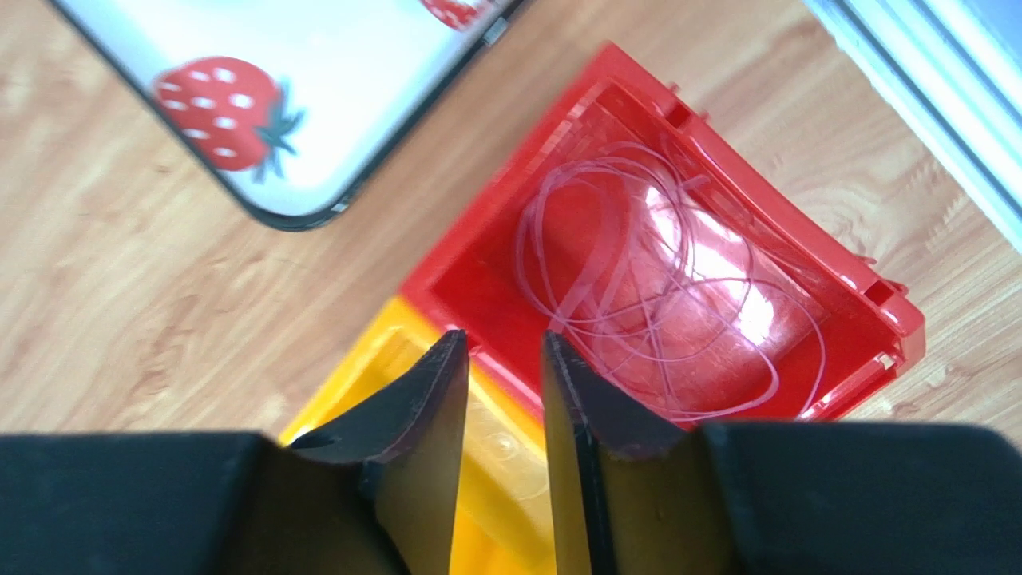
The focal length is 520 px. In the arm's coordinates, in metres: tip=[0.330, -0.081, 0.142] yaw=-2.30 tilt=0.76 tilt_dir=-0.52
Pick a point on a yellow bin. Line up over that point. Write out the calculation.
Yellow bin: pixel (501, 516)
Going straight down, the gripper lands at: (550, 286)
Gap right in the image ~ -0.029 m
Gap up in the image ~ -0.137 m
Image right, in the arm's axes = (cos(yaw), sin(yaw)) = (cos(-2.30), sin(-2.30)) = (-0.666, -0.746)
Image up, in the arm's axes = (-sin(yaw), cos(yaw)) = (0.746, -0.666)
Move = gap right * image right + gap up * image up = -0.029 * (-0.666, -0.746) + (-0.137) * (0.746, -0.666) = (-0.083, 0.113) m
New position = tip + move = (0.330, -0.081) + (-0.083, 0.113) = (0.247, 0.032) m
Length of the move = sqrt((-0.083)**2 + 0.113**2) = 0.140 m
Lined up already (within 0.02 m)? 0.140 >= 0.02, so no
